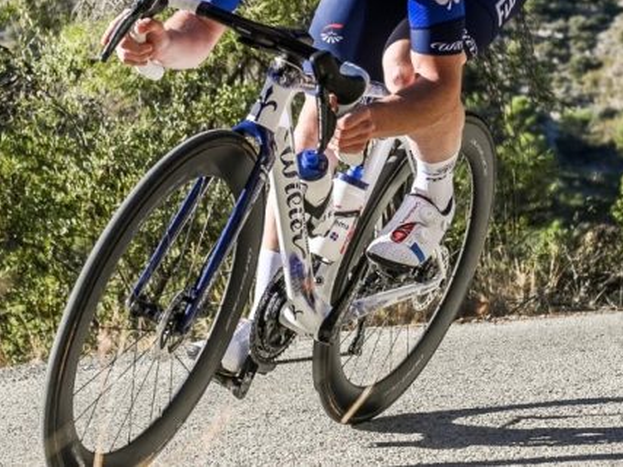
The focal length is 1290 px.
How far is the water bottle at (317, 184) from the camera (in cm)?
371.7
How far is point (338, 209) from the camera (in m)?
3.924
